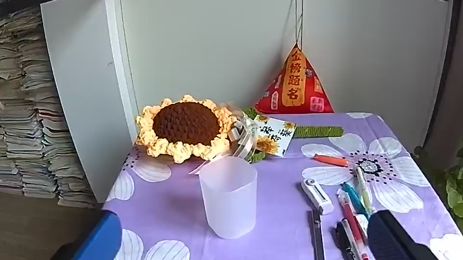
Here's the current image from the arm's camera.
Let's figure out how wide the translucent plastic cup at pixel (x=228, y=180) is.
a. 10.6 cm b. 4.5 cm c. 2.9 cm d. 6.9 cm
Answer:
d
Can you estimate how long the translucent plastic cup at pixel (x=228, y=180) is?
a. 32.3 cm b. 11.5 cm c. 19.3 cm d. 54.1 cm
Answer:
b
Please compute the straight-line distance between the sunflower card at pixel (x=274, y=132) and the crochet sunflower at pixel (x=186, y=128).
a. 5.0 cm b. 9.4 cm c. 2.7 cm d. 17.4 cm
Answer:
d
